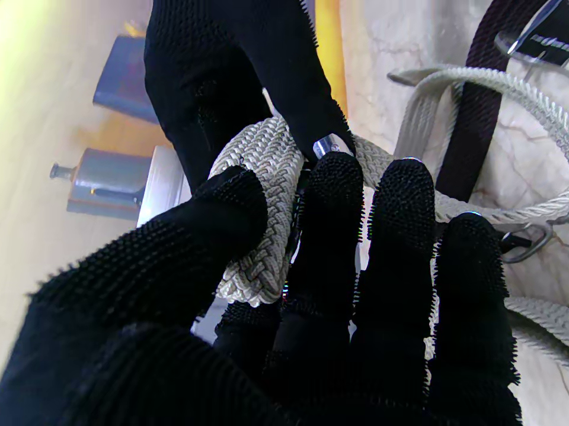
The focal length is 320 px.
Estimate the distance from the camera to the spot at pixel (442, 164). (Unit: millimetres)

That's 252mm.

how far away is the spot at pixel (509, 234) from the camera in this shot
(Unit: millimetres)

I'd estimate 197mm.

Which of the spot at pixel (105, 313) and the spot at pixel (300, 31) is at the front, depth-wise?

It's the spot at pixel (105, 313).

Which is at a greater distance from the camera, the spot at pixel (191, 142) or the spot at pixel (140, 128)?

The spot at pixel (140, 128), by depth.

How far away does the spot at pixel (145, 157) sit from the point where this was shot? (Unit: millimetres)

About 491mm from the camera.

